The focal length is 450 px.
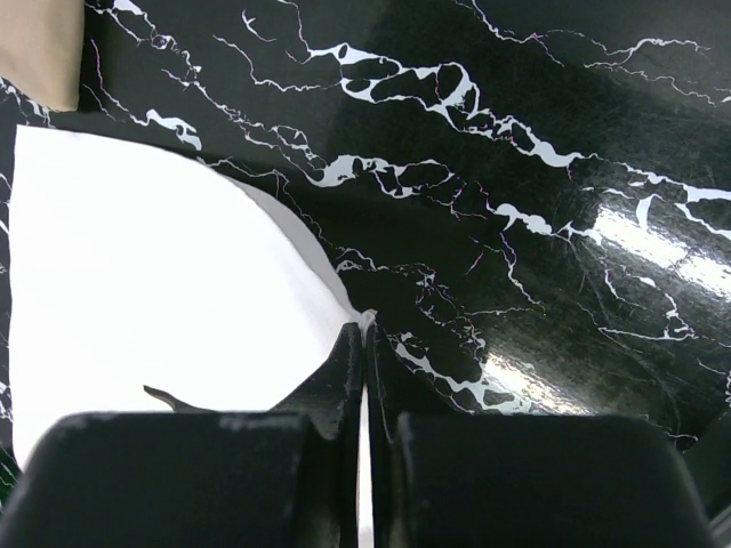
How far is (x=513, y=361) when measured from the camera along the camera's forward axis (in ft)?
0.81

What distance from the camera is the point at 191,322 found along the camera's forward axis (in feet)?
1.05

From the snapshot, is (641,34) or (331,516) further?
(641,34)

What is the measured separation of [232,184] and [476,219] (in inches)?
6.02

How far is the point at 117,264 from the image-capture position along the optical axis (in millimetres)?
341

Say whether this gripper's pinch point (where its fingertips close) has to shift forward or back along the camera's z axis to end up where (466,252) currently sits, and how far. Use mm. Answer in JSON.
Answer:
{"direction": "forward", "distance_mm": 93}

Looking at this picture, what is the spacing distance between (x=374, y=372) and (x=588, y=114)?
17.1cm

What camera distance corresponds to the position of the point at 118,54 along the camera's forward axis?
1.008 ft

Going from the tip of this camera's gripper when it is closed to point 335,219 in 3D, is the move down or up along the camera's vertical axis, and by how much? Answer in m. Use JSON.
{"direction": "up", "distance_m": 0.055}

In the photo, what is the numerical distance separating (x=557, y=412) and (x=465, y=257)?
0.338ft

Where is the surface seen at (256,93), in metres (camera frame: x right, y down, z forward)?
(-0.069, -0.113, 0.271)

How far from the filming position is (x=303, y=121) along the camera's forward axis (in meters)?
0.26

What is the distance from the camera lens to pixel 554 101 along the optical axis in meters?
0.21

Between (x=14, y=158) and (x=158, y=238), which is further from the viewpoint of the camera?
(x=14, y=158)

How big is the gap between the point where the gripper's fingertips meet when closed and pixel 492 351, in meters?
0.12

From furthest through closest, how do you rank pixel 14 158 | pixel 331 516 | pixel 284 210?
pixel 14 158 > pixel 284 210 > pixel 331 516

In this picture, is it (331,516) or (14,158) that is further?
(14,158)

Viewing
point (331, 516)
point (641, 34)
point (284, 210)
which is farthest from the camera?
point (284, 210)

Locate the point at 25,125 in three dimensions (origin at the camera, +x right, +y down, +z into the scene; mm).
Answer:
(-284, -127, 365)

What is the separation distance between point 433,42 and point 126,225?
24.9 centimetres

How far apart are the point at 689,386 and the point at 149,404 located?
37.8 cm

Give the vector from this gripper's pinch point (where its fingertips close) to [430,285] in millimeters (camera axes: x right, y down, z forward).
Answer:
(36, -15, 106)

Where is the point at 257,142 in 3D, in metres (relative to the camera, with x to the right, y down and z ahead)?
(-0.070, -0.086, 0.279)

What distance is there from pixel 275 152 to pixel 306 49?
6.1cm

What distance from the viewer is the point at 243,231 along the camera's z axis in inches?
10.96

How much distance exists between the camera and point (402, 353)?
0.896ft

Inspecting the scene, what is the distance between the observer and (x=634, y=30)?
18.9 cm
